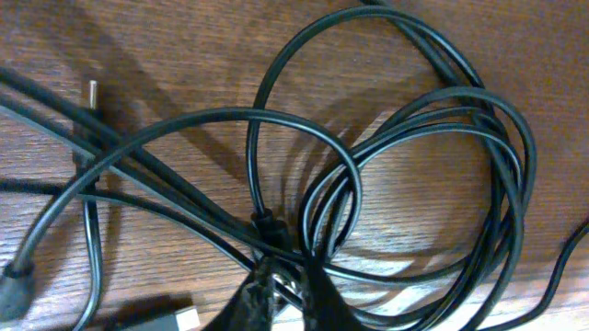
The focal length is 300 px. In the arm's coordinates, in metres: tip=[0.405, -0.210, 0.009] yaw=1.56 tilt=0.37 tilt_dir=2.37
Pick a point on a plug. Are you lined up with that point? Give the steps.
Plug: at (17, 284)
Spot straight below the gripper: (287, 261)
Offset right in the picture ≈ -0.082 m
Offset up in the picture ≈ -0.003 m
Picture right, in the arm's axes = (cos(yaw), sin(yaw)) = (cos(1.56), sin(1.56)) = (0.011, 1.000)
Picture up, in the arm's axes = (-sin(yaw), cos(yaw)) = (-1.000, 0.011)
Move = offset right × picture right + offset up × picture up = -0.082 × (0.011, 1.000) + (-0.003) × (-1.000, 0.011) = (0.002, -0.082) m
New position = tip + move = (0.405, -0.210) + (0.002, -0.082) = (0.407, -0.292) m
Length of the move = √(0.002² + (-0.082)²) = 0.082 m
Lined up (within 0.02 m)? 0.082 ≥ 0.02, so no
